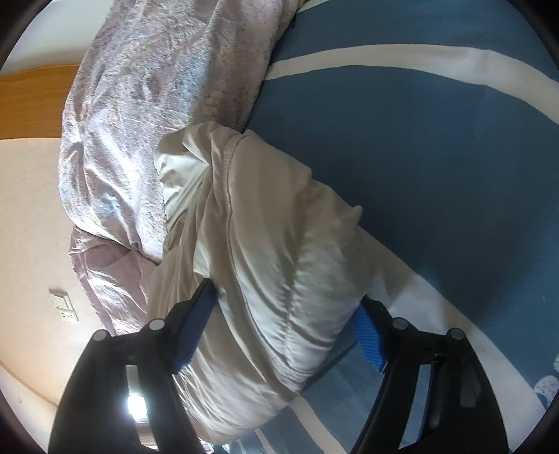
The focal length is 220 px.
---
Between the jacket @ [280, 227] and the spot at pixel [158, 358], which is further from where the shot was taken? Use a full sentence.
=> In this photo, of the spot at pixel [158, 358] and the jacket @ [280, 227], the more distant one is the jacket @ [280, 227].
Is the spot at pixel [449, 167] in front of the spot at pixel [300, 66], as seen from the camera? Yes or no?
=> Yes
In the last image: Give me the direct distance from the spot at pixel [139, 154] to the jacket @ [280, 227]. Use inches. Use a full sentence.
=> The jacket @ [280, 227] lies at a distance from the spot at pixel [139, 154] of about 10.2 inches.
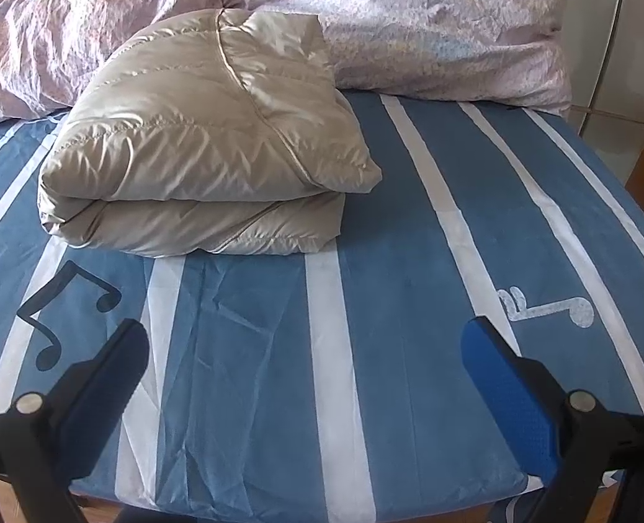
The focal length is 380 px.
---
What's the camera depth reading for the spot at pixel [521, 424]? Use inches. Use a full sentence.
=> Measured from the camera, the spot at pixel [521, 424] is 3.0 inches away.
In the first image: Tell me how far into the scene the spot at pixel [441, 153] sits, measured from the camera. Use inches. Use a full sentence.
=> The spot at pixel [441, 153] lies at roughly 3.0 inches from the camera.
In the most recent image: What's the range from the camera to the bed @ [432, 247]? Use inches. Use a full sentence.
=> Measured from the camera, the bed @ [432, 247] is 13.4 inches away.
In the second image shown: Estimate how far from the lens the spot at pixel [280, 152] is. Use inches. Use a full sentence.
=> Seen from the camera, the spot at pixel [280, 152] lies at a depth of 10.6 inches.
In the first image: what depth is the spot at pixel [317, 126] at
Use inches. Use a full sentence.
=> The spot at pixel [317, 126] is at a depth of 6.0 inches.
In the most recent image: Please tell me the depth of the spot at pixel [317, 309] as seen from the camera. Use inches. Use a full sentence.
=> The photo places the spot at pixel [317, 309] at a depth of 11.5 inches.
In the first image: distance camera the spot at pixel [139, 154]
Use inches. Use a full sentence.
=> In camera coordinates, the spot at pixel [139, 154] has a depth of 9.2 inches.
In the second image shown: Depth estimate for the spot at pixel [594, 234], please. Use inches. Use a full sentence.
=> In camera coordinates, the spot at pixel [594, 234] has a depth of 14.1 inches.
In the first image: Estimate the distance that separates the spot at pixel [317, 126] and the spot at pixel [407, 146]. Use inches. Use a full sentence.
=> The direct distance between the spot at pixel [317, 126] and the spot at pixel [407, 146] works out to 3.1 inches.
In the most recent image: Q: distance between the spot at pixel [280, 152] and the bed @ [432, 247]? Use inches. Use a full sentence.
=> From the spot at pixel [280, 152] to the bed @ [432, 247] it is 6.5 inches.
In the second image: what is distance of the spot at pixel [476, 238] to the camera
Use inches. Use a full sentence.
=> In camera coordinates, the spot at pixel [476, 238] has a depth of 13.7 inches.
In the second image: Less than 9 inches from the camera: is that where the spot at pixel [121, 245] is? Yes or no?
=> No
